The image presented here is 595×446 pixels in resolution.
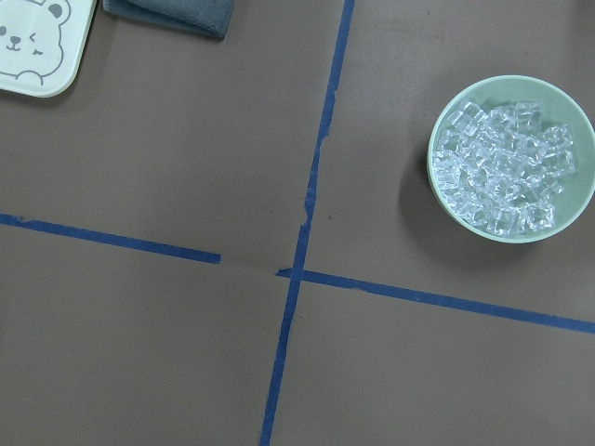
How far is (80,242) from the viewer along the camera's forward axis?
1.330 ft

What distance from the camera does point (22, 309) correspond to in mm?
403

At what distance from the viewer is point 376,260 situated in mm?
397

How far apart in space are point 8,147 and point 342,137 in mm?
321

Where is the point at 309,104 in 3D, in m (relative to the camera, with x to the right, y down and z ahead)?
(0.010, -0.111, 0.408)

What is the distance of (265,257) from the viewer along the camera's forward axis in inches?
15.74

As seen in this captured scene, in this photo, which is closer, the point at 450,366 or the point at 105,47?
the point at 450,366

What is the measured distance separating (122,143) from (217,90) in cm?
10.4

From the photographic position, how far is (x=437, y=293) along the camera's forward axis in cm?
39.4

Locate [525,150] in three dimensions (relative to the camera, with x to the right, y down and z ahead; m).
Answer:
(0.193, -0.061, 0.366)

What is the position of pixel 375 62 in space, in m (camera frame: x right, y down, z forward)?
(0.073, -0.151, 0.408)

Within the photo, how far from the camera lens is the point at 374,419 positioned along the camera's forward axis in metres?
0.388

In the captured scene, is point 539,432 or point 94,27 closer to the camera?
point 539,432

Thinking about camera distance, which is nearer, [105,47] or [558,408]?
[558,408]

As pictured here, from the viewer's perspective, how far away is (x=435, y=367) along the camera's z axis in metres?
0.390

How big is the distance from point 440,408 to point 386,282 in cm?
12.3

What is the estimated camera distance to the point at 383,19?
16.19 inches

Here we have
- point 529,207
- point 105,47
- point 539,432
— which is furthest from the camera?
point 105,47

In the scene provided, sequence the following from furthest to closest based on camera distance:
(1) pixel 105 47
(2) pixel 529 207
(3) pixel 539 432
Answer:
1. (1) pixel 105 47
2. (3) pixel 539 432
3. (2) pixel 529 207

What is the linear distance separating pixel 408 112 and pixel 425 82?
1.32 inches

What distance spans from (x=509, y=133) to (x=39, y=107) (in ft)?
1.424

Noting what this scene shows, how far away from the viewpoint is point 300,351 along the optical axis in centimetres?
39.4

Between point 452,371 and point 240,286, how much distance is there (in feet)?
0.681
